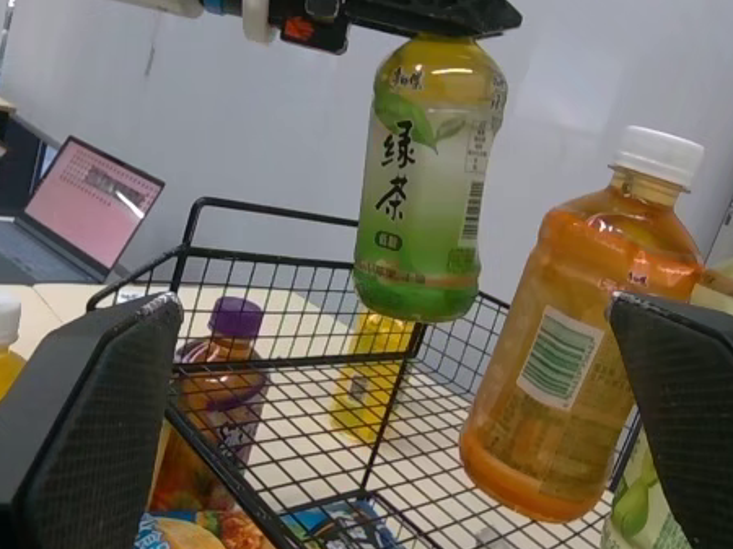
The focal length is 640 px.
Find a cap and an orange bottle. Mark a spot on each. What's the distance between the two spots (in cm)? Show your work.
Cap: at (649, 152), depth ~ 21.8 cm
Orange bottle: at (551, 409), depth ~ 23.5 cm
Difference in the image plane ~ 9.6 cm
Depth difference = 23.5 - 21.8 = 1.7 cm
Straight-line distance = sqrt(difference in the image plane**2 + depth difference**2) = sqrt(9.6**2 + 1.7**2) = 9.7 cm
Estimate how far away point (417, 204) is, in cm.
27.9
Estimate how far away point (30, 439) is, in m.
0.060
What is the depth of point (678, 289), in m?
0.212
